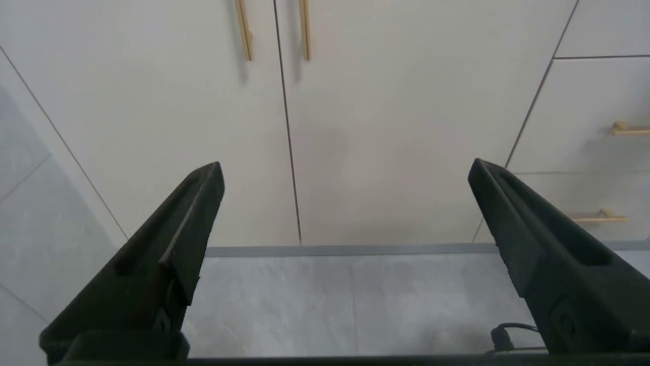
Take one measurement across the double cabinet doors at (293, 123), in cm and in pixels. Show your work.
True size: about 81.0 cm
Endpoints: (52, 123), (522, 123)
Size in the image = 522 - 52 = 470 px
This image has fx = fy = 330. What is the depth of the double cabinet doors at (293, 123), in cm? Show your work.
Distance from the camera = focal length * true size / size in the image = 330 * 81.0 / 470 = 56.9 cm
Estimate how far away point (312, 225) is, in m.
0.727
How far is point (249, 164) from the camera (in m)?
0.616
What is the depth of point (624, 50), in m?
0.486
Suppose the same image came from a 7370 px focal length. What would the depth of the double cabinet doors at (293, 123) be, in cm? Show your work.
Distance from the camera = focal length * true size / size in the image = 7370 * 81.0 / 470 = 1270.1 cm
